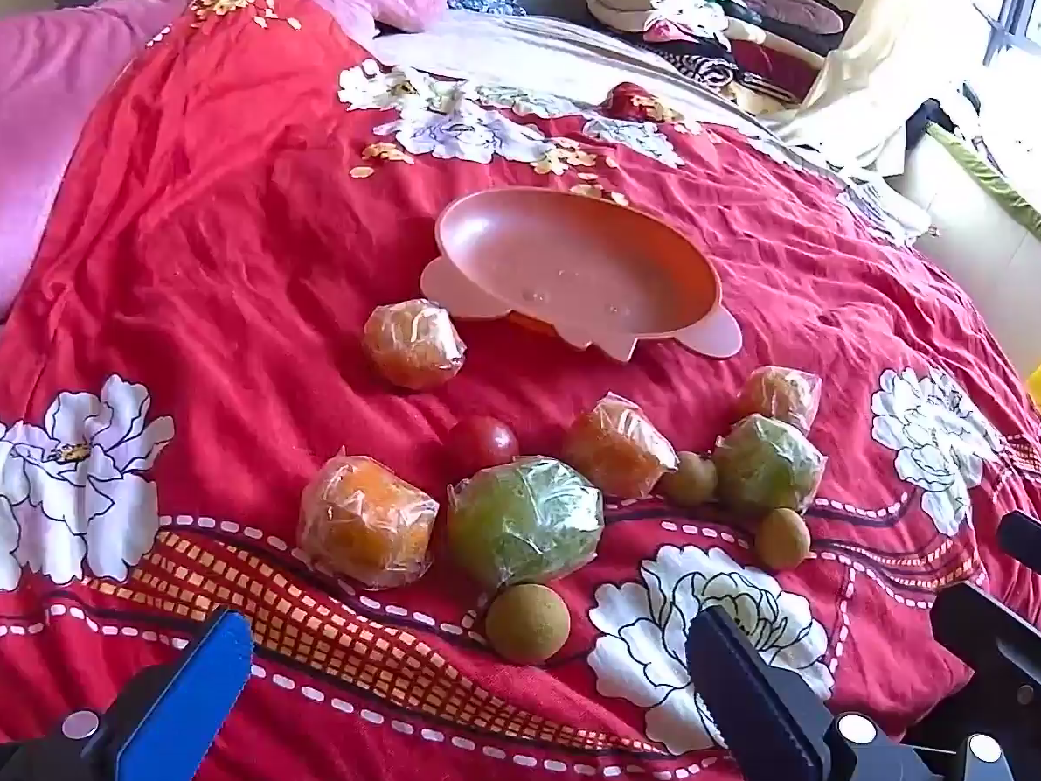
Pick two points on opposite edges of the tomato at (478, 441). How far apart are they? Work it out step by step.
Real size: about 2.6 cm
Endpoints: (447, 452), (512, 431)
Apparent size = sqrt((512 - 447)^2 + (452 - 431)^2) = 68 px
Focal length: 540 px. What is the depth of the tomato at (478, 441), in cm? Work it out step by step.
Depth = focal length * real size / apparent size = 540 * 2.6 / 68 = 20.6 cm
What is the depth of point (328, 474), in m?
0.16
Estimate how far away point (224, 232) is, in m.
0.28
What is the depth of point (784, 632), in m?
0.17
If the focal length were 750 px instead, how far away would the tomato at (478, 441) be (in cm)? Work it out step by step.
Depth = focal length * real size / apparent size = 750 * 2.6 / 68 = 28.7 cm
